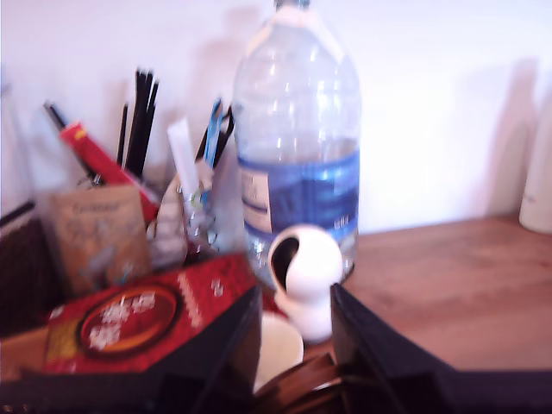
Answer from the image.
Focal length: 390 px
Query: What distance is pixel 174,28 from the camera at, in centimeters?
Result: 45.2 centimeters.
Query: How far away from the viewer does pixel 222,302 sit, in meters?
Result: 0.405 meters.
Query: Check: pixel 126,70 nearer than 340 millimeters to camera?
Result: No.
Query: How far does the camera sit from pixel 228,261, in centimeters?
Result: 47.8 centimeters.
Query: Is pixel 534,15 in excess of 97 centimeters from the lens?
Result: No.
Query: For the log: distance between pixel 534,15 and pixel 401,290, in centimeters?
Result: 42.6 centimeters.
